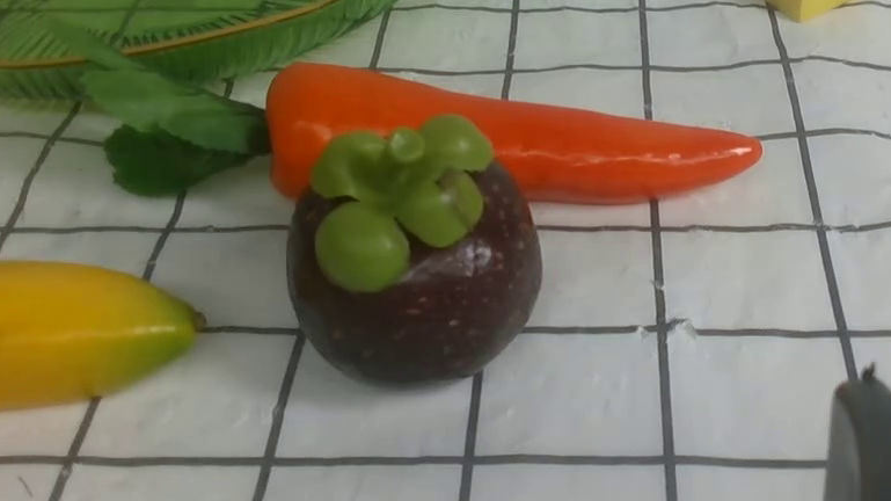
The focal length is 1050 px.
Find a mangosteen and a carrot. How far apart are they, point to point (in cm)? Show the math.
Mangosteen: at (414, 241), depth ≈ 24.7 cm
Carrot: at (578, 154), depth ≈ 31.8 cm
Difference in the image plane ≈ 4.6 cm
Depth difference = 31.8 - 24.7 = 7.1 cm
Straight-line distance = sqrt(difference in the image plane^2 + depth difference^2) = sqrt(4.6^2 + 7.1^2) = 8.5 cm
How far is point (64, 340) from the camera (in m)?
0.266
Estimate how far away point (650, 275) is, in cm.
31.0
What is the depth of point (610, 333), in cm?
29.4
